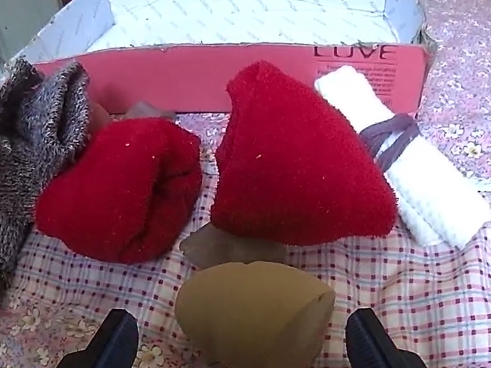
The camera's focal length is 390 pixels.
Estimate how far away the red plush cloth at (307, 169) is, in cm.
16.2
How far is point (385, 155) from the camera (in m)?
0.17
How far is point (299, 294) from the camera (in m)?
0.12
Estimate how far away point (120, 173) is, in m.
0.16
